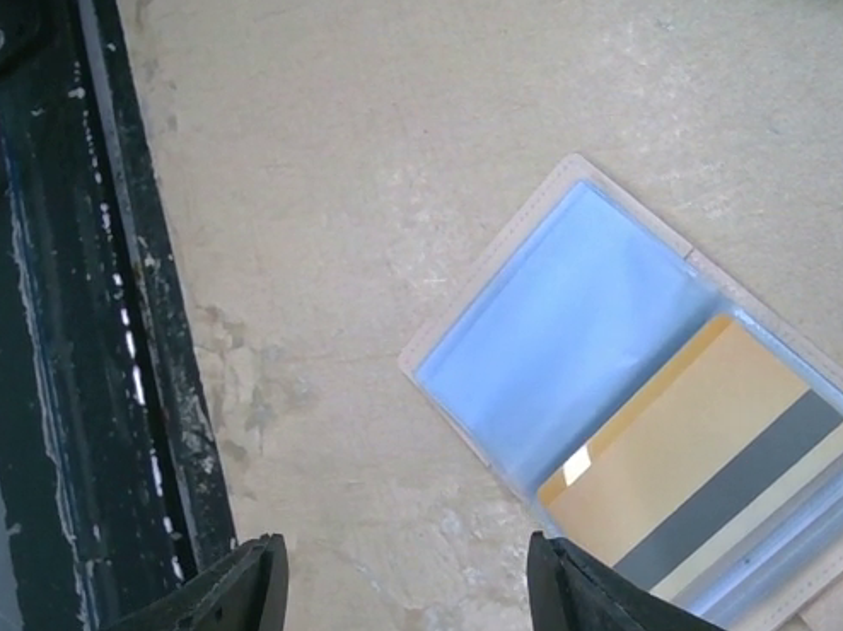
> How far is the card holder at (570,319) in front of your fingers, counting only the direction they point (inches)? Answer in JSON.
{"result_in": 4.6}
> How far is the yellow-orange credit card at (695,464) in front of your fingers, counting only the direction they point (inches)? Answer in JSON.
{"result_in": 2.6}
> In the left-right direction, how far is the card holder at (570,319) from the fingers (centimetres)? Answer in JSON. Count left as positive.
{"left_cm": -5.6}
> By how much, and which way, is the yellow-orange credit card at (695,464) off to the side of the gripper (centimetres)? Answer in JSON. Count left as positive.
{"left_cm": -8.8}
